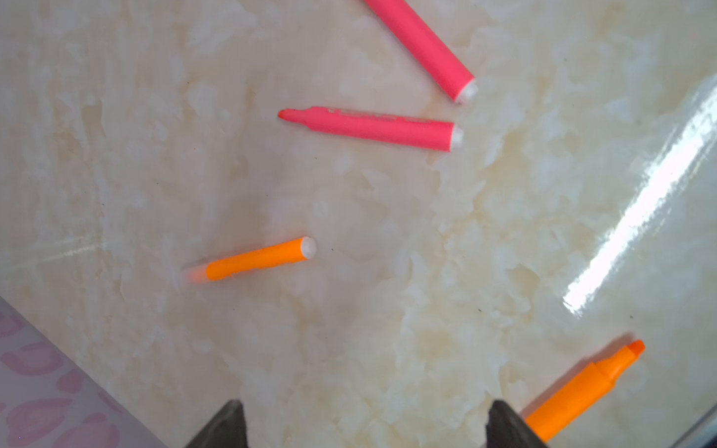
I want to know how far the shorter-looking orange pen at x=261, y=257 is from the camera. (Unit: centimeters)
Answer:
~25 centimetres
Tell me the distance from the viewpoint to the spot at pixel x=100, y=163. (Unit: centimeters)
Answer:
~31 centimetres
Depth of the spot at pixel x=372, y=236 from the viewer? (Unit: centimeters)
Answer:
~23 centimetres
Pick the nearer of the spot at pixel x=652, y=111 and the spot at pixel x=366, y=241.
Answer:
The spot at pixel x=652, y=111
